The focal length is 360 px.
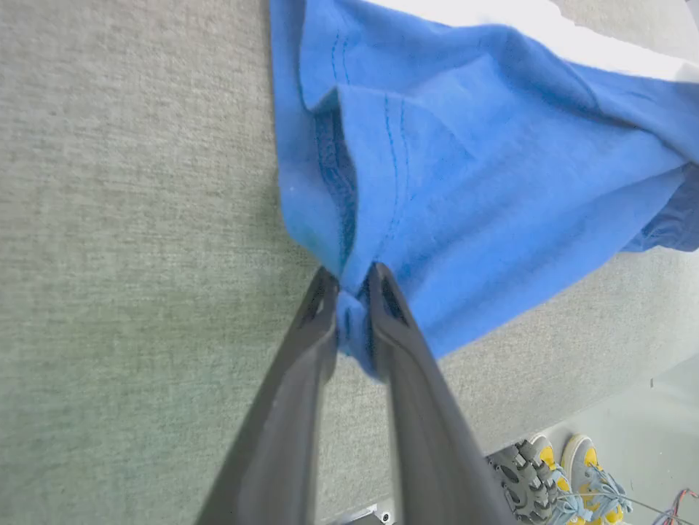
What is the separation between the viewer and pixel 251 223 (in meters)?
0.114

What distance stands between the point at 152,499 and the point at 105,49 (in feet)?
0.440

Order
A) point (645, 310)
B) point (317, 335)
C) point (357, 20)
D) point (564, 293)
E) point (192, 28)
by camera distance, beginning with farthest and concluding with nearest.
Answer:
1. point (645, 310)
2. point (564, 293)
3. point (357, 20)
4. point (192, 28)
5. point (317, 335)

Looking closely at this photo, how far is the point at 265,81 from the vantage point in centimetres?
11.2

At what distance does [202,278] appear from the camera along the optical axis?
10.9cm

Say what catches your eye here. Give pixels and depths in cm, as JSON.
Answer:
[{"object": "blue cloth", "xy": [459, 183], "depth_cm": 14.8}]

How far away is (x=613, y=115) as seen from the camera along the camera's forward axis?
0.577ft

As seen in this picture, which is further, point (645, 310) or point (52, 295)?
point (645, 310)

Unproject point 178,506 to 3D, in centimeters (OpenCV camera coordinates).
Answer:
(-5.6, 8.0, 11.5)

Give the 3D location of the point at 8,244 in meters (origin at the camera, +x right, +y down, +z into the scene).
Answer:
(-0.085, -0.004, 0.083)

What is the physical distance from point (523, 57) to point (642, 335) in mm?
252

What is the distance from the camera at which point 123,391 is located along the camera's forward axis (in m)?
0.102

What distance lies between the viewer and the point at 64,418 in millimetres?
95

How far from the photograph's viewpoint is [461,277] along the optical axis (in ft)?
0.476

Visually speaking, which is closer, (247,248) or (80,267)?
(80,267)

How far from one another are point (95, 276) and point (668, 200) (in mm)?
314

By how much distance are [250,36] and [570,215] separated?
0.520ft

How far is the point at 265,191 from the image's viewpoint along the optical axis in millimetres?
115
